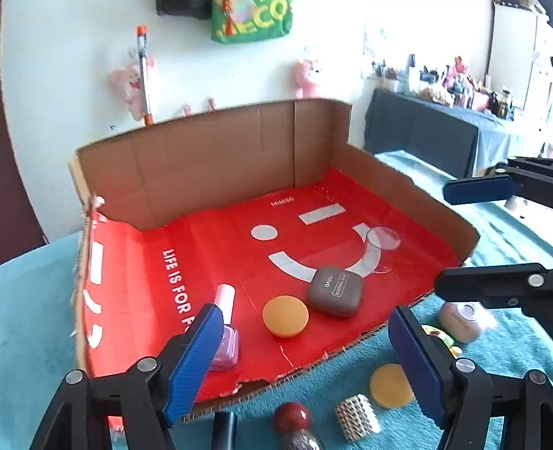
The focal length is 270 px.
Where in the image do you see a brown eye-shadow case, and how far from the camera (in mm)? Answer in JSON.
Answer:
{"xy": [334, 292], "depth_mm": 231}

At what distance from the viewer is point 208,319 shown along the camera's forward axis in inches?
3.98

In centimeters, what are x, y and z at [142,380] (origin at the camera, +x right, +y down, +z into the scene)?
(-4.1, 4.5, 6.5)

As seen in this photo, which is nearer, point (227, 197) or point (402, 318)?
point (402, 318)

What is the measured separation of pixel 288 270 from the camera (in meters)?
0.278

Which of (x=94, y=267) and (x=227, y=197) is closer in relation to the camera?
(x=94, y=267)

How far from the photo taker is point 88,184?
0.888 feet

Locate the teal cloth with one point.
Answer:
(8, 323)

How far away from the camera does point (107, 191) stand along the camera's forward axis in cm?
28.6

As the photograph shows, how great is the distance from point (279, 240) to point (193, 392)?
25.1 centimetres

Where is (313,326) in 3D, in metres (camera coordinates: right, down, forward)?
(0.031, 0.087, 0.224)

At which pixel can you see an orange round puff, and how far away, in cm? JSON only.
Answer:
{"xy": [285, 316], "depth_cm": 21.3}

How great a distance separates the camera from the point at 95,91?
0.836 meters

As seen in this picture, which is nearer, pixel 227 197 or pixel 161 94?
pixel 227 197

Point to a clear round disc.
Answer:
(383,238)

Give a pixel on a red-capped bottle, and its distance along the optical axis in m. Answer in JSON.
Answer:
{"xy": [298, 436], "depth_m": 0.134}

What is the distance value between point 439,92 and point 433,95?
0.139 feet

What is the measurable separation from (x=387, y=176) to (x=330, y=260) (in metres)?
0.131

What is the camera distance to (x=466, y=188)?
0.157 metres

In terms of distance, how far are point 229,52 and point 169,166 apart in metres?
0.919

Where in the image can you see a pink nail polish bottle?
(229, 332)

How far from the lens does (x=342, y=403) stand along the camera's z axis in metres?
0.152

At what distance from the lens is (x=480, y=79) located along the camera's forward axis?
1.520 m
